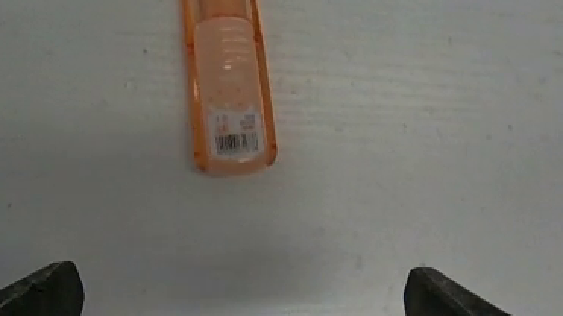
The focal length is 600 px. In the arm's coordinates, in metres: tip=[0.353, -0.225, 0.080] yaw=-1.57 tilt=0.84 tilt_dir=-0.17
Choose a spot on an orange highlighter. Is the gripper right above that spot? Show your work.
Orange highlighter: at (226, 37)
Going straight down, the gripper lands at: (217, 250)
Gap right in the picture ≈ 0.001 m
Gap up in the picture ≈ 0.069 m
Picture right, in the arm's axes = (cos(yaw), sin(yaw)) = (cos(-1.57), sin(-1.57)) = (0.001, -1.000)
Picture up, in the arm's axes = (-sin(yaw), cos(yaw)) = (1.000, 0.001)
Move = gap right × picture right + gap up × picture up = 0.001 × (0.001, -1.000) + 0.069 × (1.000, 0.001) = (0.069, -0.001) m
Goal = tip + move = (0.353, -0.225) + (0.069, -0.001) = (0.422, -0.226) m
Length of the move = √(0.069² + (-0.001)²) = 0.069 m
Lined up (within 0.02 m)? 0.069 ≥ 0.02, so no
